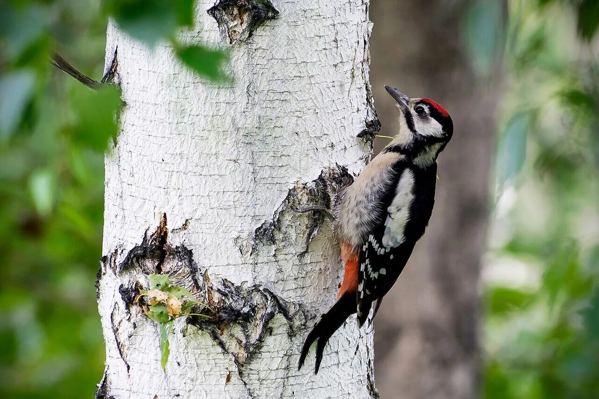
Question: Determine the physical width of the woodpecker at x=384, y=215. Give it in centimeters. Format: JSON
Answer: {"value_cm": 6.5}

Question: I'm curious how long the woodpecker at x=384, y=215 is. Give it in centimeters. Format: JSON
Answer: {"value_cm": 21.0}

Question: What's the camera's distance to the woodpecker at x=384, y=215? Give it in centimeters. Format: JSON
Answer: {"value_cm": 66.4}

